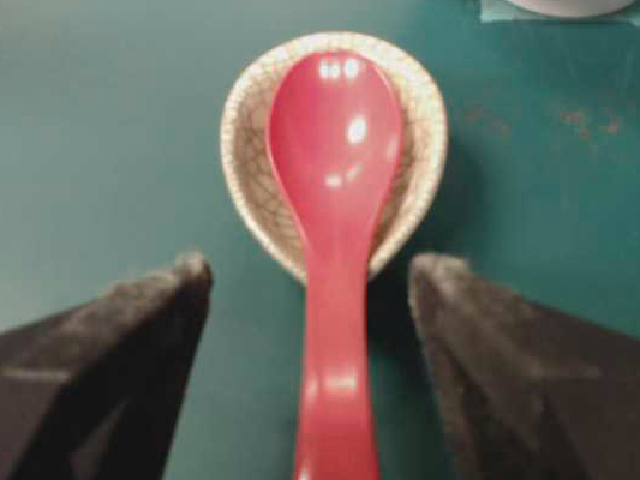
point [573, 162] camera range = 26cm
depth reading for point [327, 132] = 24cm
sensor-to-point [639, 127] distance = 26cm
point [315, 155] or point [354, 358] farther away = point [315, 155]
